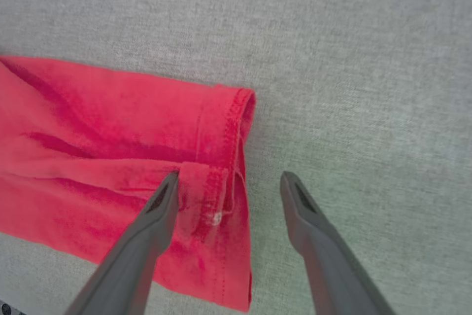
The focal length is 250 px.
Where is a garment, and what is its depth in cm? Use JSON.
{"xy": [50, 139], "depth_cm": 13.7}
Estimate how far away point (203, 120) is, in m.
0.109
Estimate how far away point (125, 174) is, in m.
0.115
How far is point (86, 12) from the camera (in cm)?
15.2
